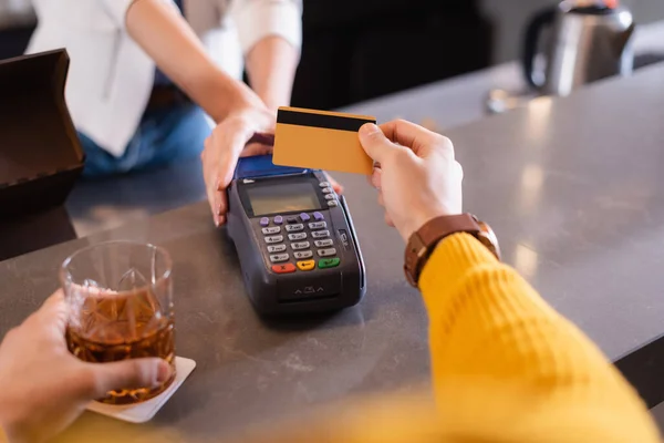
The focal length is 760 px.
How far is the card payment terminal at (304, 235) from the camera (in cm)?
74.9
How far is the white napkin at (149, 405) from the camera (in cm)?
61.6
